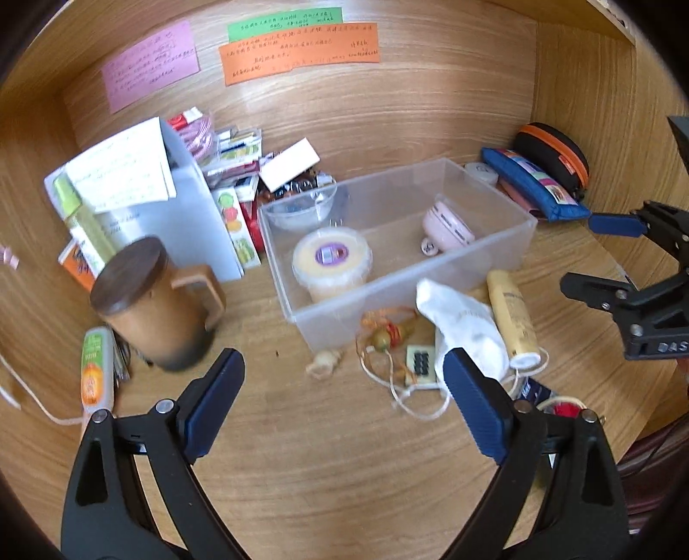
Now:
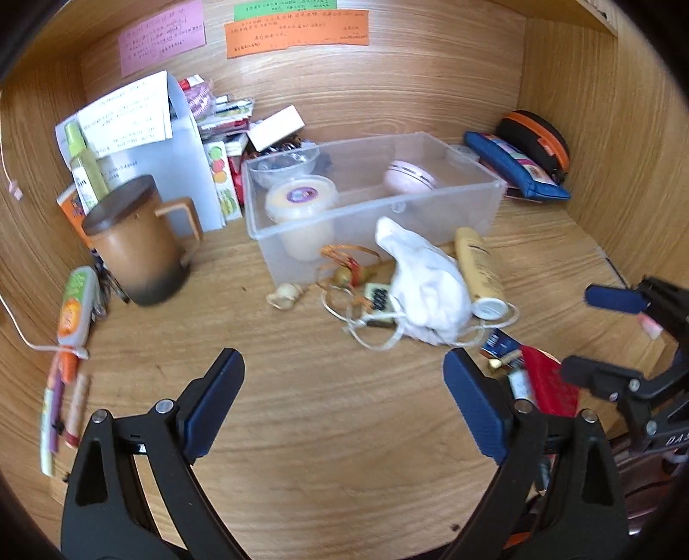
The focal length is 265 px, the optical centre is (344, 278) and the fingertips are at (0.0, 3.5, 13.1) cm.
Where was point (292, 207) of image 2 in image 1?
[325, 275]
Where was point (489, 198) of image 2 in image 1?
[520, 239]
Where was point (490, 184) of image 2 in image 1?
[522, 226]
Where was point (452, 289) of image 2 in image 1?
[493, 354]
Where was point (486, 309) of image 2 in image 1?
[521, 362]
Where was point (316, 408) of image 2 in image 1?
[367, 473]
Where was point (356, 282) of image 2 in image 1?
[394, 343]
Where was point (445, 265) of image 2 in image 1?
[485, 328]
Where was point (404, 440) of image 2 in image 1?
[449, 492]
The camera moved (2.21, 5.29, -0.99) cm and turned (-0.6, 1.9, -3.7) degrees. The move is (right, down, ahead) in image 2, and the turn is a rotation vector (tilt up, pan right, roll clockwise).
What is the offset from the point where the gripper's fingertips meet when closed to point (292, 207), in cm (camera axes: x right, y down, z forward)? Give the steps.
Match in image 1: (325, 275)
Lens distortion: small
Corrected for the turn = (325, 275) rotated by (0.6, -1.9, 3.7) degrees = (316, 271)
Shift in y = 271 − 207 = 64 px
Pixels from centre = 271 − 278 = -7 px
Depth = (focal length × move down − pixels from centre × move ahead) ÷ shift = (265 × 5.29 − (-7) × (-0.99)) ÷ 64 = (1401.85 − 6.93) ÷ 64 = 1394.92 ÷ 64 = 21.8 cm
Right of the camera ≈ -4.4 cm
Down from the camera ≈ -6.0 cm
Offset = (right, down, depth) − fingertips = (-4.4, -6.0, 21.8) − (0.0, 3.5, 13.1) = (-4.4, -9.5, 8.7) cm
Between the fingers? no
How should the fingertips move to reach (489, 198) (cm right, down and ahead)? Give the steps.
Match in image 1: (520, 239)
Lens distortion: too large to triangulate
Depth by eye ≈ 24.0 cm
Right of the camera ≈ 15.3 cm
Down from the camera ≈ -8.4 cm
Offset = (right, down, depth) − fingertips = (15.3, -8.4, 24.0) − (0.0, 3.5, 13.1) = (15.3, -11.9, 10.9) cm
Between the fingers? no
